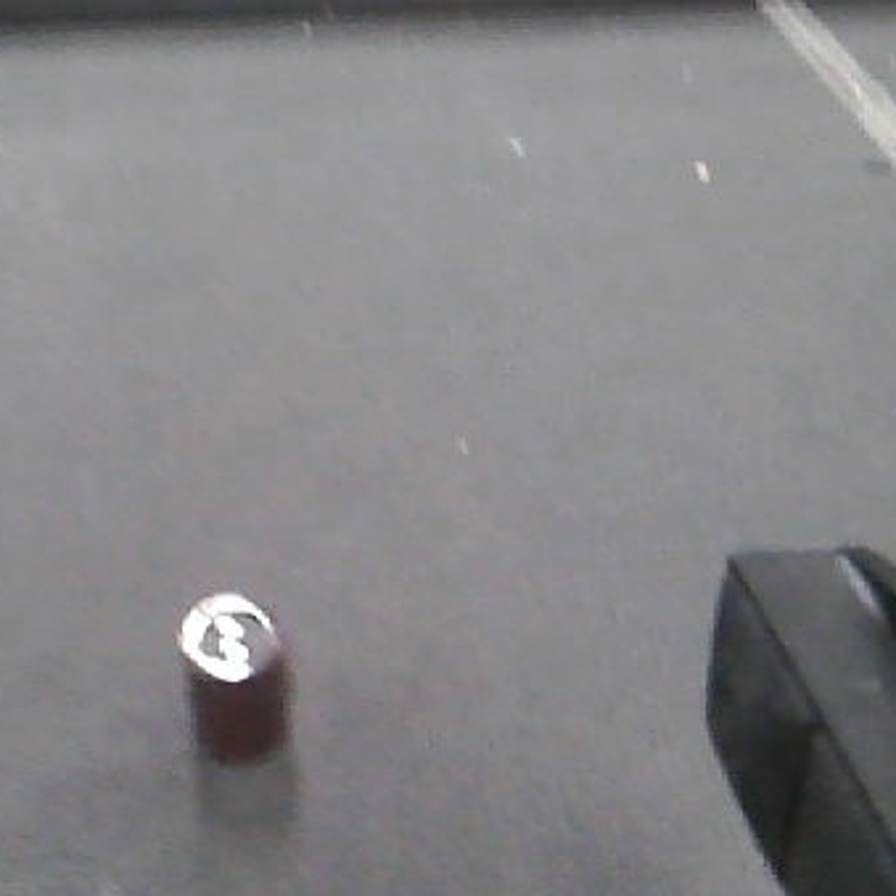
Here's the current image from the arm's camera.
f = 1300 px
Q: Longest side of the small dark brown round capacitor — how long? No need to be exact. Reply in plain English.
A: My estimate is 49mm.
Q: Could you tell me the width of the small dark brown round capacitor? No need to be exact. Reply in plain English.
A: Close to 29mm.
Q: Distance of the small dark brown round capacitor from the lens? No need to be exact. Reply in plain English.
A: The small dark brown round capacitor sits about 382mm away.
